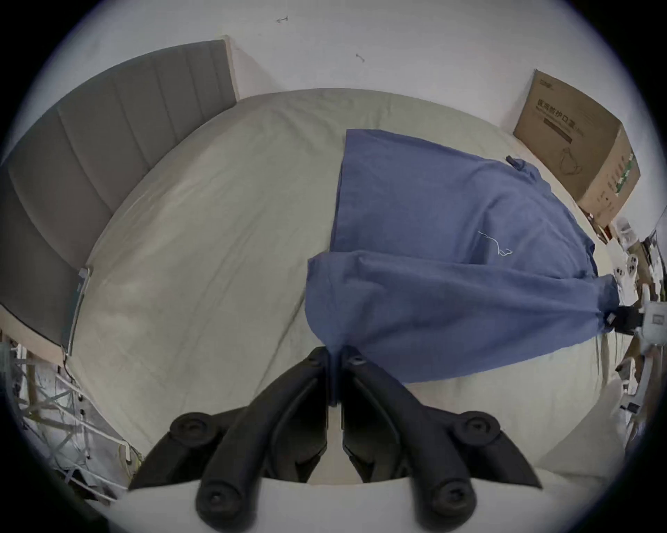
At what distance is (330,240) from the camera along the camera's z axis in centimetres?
18.9

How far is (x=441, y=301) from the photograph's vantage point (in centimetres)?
14.1

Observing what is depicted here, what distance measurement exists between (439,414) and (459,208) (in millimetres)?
242

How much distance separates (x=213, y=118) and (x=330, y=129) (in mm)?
518

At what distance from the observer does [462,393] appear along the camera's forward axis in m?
0.117

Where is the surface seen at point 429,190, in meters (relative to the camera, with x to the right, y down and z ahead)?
(0.127, -0.103, 0.231)

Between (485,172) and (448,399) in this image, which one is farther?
(485,172)

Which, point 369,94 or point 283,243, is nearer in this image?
point 283,243

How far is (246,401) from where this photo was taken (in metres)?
0.115

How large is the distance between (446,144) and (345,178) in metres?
0.298

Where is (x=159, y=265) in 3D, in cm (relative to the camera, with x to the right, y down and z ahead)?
(-20.8, -0.3, 17.6)

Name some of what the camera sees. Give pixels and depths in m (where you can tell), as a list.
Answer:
- shirt (451, 259): 0.176 m
- grey padded headboard (89, 161)

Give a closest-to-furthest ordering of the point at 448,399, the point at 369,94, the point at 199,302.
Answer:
the point at 448,399
the point at 199,302
the point at 369,94

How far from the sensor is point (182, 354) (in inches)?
5.08

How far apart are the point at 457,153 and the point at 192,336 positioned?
0.489m

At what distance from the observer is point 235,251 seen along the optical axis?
18.4 centimetres

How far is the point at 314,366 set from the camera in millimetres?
85

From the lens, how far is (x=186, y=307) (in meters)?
0.152
